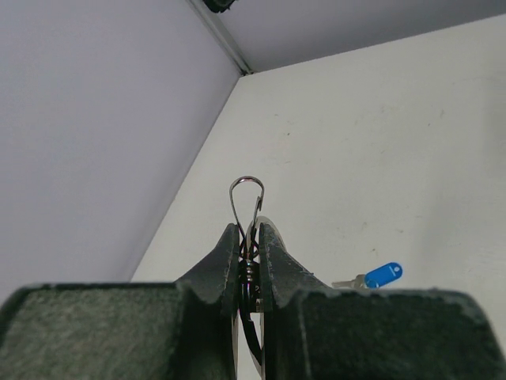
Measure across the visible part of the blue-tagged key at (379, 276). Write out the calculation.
True span ≈ 4.9 cm
Edge pixels: (364, 283), (401, 267)
Span in pixels = √((401 - 364)² + (283 - 267)²) = 40 px
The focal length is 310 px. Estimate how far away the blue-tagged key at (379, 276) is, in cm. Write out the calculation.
Depth = focal length · true span / span in pixels = 310 · 4.9 / 40 = 38.0 cm
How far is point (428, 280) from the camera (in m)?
0.362
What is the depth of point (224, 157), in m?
0.720
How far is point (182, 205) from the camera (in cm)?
71.3
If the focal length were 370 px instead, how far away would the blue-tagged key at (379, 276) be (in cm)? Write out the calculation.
Depth = focal length · true span / span in pixels = 370 · 4.9 / 40 = 45.3 cm
